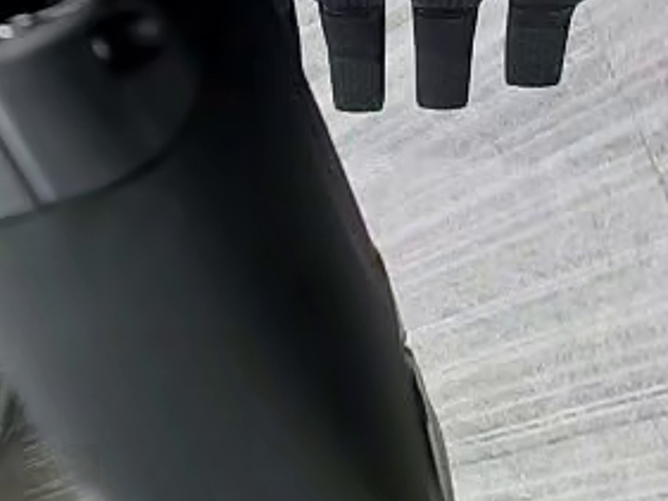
Q1. How do pixel (540, 129) and pixel (410, 243) compare, which is closer to the camera?
A1. pixel (540, 129)

Q2. How do pixel (208, 395) and pixel (443, 238) compare, which is closer to the camera?
A2. pixel (208, 395)

Q3. How do pixel (593, 295) and pixel (293, 468) compare, which is closer to the camera?
A3. pixel (293, 468)

Q4. How far back from the lens is pixel (647, 433)?
A4. about 620 millimetres

Q5. If I drew a straight line from pixel (540, 129) to pixel (293, 468), how long would it be?
A5. about 657 millimetres

Q6. Between pixel (593, 295) and pixel (443, 238), what's the distance?
A6. about 173 millimetres

Q7. Determine the distance from pixel (410, 243) to pixel (208, 395).
A7. about 724 millimetres

